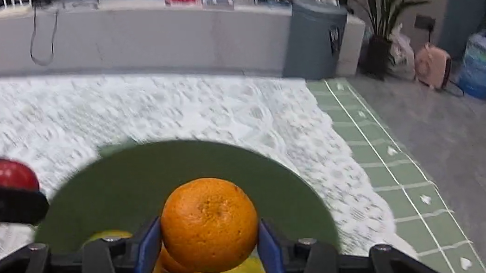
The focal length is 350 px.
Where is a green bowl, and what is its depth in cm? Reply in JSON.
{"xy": [124, 189], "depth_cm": 28.4}
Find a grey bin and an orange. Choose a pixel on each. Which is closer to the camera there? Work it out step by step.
Grey bin: pixel (317, 24), depth ≈ 135.4 cm
Orange: pixel (209, 218), depth ≈ 13.7 cm
Compare the depths: 13.7 < 135.4
Closer: orange
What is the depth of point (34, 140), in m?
0.421
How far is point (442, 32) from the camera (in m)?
1.883
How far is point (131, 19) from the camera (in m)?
1.513
